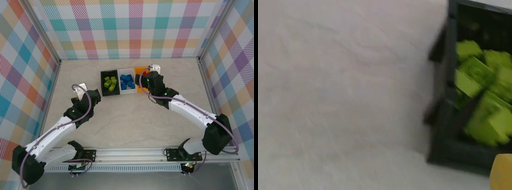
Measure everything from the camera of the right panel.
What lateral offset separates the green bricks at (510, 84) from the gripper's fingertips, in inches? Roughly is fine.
Right by 7in.

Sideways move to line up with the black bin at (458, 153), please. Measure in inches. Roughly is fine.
Right by 4in.

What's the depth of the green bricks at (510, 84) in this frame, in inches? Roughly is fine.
13in.

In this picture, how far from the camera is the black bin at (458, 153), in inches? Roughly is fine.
10in.

